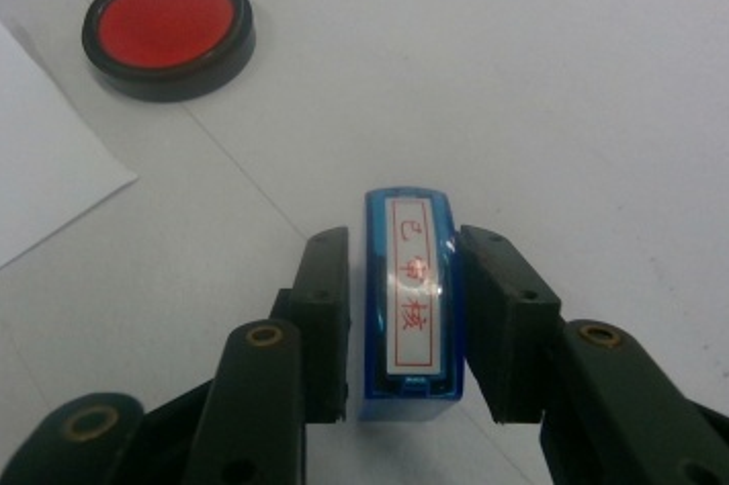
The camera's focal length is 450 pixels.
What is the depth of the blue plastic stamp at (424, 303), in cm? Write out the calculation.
Real size: about 1.9 cm
Endpoints: (367, 303), (461, 303)
Size in pixels = 461 - 367 = 94 px
Distance from the camera = focal length * real size / size in pixels = 450 * 1.9 / 94 = 9.1 cm
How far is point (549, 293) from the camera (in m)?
0.075
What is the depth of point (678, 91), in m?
0.191
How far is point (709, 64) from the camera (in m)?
0.198
